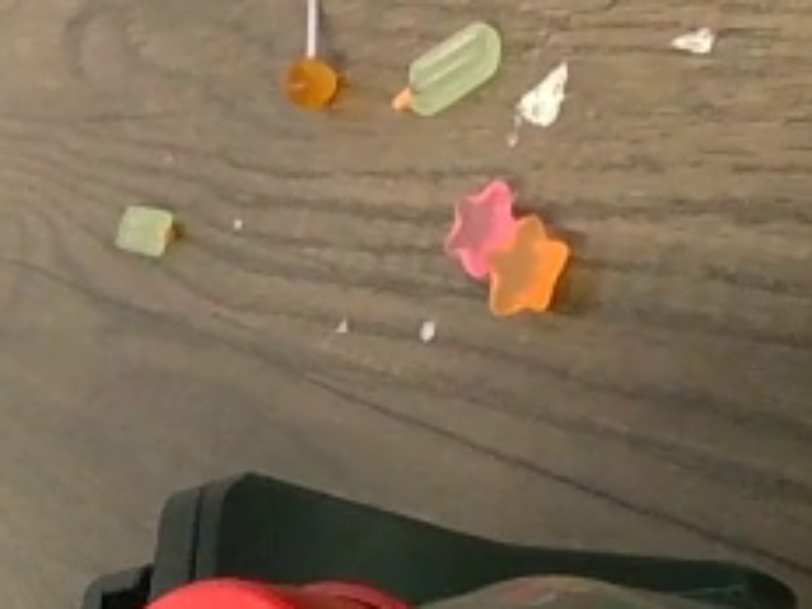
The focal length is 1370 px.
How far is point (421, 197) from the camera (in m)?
0.335
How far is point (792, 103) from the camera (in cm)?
25.4
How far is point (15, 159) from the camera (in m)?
0.556
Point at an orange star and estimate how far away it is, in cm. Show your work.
Position in the image: (530, 264)
Edge pixels: (507, 314), (545, 224)
Span in pixels = sqrt((545 - 507)^2 + (314 - 224)^2) = 98 px
Actual span: about 2.1 cm
Depth = focal length * actual span / span in pixels = 1370 * 2.1 / 98 = 29.4 cm
